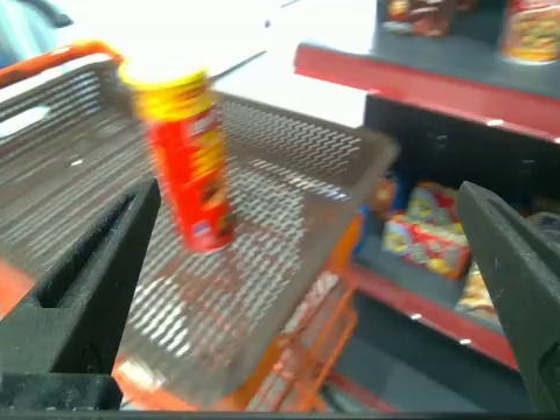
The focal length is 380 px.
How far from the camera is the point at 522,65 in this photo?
1.439 ft

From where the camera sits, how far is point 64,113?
59.3cm

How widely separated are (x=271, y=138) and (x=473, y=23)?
0.302 m

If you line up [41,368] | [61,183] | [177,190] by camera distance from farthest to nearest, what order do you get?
[61,183]
[177,190]
[41,368]

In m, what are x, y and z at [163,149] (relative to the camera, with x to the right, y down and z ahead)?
(-0.094, -0.048, 0.309)

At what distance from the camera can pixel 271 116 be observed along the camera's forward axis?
491 millimetres

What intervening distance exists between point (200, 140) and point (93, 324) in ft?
0.796

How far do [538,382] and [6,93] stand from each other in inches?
26.55

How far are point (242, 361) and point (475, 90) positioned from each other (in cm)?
36.8

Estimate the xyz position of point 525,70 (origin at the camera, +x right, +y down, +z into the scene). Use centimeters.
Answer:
(27.5, -15.6, 43.0)

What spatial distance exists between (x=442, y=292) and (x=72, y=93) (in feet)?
2.222

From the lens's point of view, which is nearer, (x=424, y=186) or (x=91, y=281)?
(x=91, y=281)

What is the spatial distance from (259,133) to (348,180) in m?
0.135

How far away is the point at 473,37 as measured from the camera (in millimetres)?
481

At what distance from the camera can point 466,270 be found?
640mm

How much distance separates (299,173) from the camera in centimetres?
49.3

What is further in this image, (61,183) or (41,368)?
(61,183)

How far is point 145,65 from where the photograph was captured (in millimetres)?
283

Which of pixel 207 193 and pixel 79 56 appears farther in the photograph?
pixel 79 56

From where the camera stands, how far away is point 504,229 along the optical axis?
3.93 inches

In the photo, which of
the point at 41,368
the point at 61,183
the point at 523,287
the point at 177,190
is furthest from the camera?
the point at 61,183

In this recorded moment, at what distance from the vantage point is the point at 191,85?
0.914 feet

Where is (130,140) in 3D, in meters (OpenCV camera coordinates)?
(-0.226, -0.104, 0.573)
